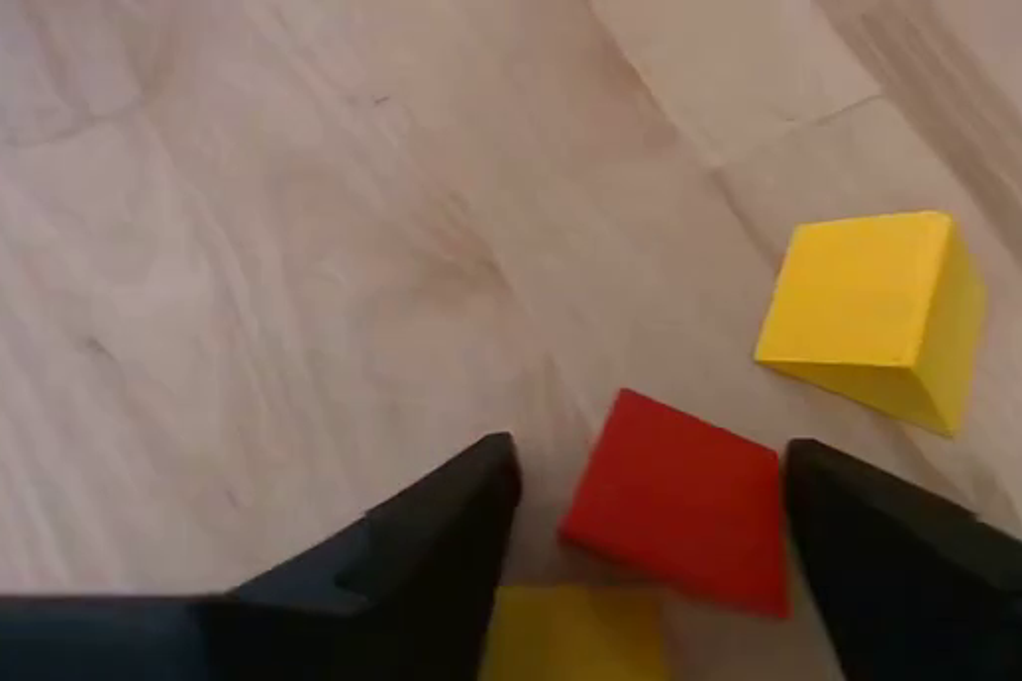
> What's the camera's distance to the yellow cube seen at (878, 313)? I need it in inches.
4.0 in.
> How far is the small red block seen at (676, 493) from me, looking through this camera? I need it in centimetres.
10.1 cm.
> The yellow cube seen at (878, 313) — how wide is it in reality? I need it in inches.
1.5 in.
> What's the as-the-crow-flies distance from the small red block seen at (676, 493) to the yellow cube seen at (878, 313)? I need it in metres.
0.043 m.
